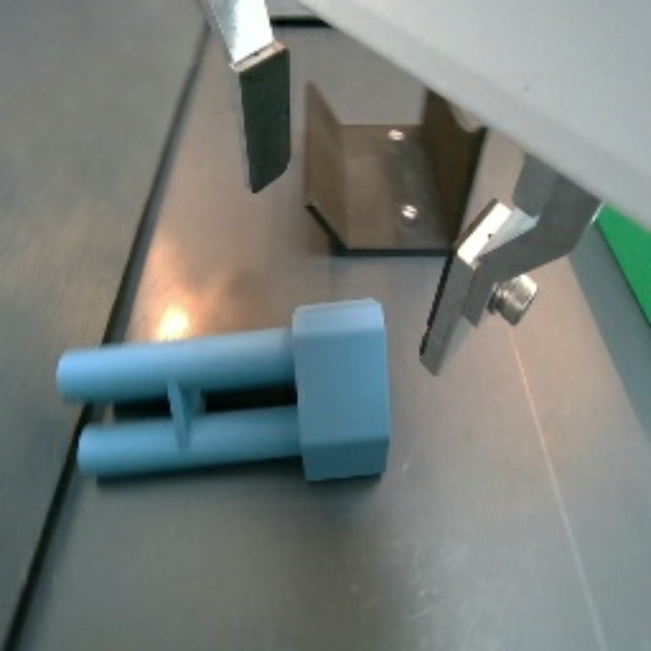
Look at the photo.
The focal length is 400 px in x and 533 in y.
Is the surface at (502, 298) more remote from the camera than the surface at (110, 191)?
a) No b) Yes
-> a
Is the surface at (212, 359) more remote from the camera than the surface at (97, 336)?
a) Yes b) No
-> b
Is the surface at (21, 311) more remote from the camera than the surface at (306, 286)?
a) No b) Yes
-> a
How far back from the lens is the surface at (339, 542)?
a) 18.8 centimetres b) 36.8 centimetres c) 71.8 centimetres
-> a
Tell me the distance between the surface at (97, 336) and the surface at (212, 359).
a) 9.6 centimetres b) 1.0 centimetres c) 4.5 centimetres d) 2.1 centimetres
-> a
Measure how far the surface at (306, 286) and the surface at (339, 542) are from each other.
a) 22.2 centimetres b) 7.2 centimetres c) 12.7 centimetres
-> c
